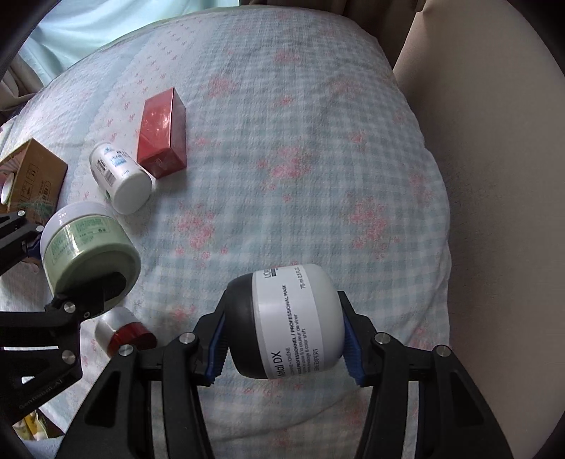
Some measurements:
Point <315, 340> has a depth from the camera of 7.2 cm.
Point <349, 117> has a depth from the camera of 21.9 cm.
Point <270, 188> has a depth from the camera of 19.9 cm.
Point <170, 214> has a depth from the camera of 19.3 cm.
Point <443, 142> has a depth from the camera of 32.7 cm.
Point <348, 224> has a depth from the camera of 19.3 cm.
